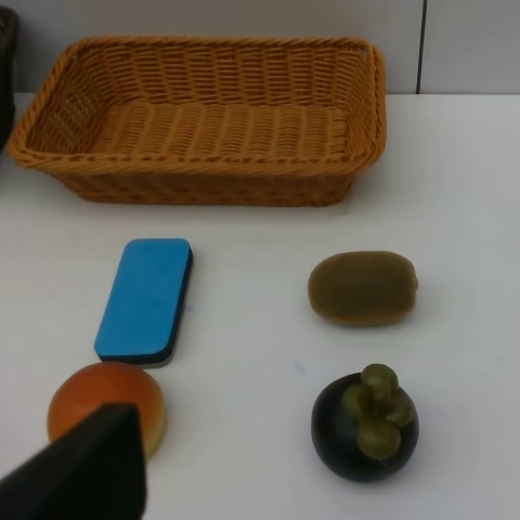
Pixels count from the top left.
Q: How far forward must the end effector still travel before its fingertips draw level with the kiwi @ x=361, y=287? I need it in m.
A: 0.313 m
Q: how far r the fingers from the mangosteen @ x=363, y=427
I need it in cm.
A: 25.0 cm
